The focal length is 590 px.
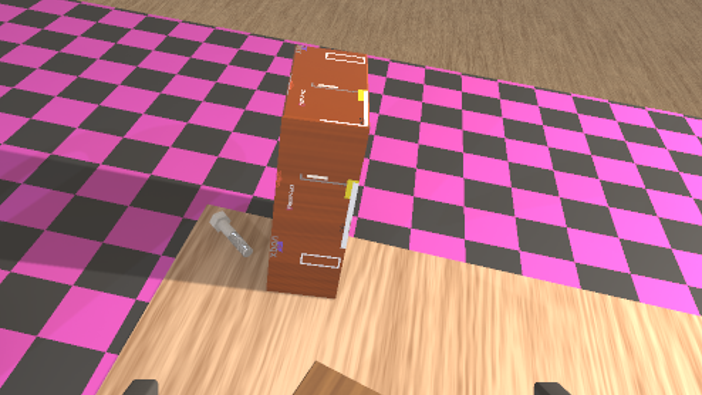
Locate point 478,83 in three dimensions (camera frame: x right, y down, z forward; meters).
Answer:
(0.107, -0.096, 0.510)

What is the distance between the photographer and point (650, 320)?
313 millimetres

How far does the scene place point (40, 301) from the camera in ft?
0.854

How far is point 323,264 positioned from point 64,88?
9.96 inches

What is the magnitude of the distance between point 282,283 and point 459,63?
244.6cm

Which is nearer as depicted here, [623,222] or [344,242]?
[344,242]

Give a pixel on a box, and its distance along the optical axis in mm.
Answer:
[317,169], 242 mm

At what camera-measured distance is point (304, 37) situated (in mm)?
2578

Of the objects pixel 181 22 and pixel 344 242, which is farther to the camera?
pixel 181 22

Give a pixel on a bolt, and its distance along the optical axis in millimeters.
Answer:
(230, 233), 305 millimeters

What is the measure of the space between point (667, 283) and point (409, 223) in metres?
0.146

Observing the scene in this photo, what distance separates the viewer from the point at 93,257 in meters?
0.286

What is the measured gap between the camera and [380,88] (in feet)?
1.560

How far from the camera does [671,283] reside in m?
0.340

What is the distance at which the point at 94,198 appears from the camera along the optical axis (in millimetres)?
321

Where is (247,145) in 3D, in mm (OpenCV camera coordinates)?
(-67, -34, 385)

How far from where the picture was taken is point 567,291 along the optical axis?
0.321 m

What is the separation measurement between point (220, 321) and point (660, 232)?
0.905 feet
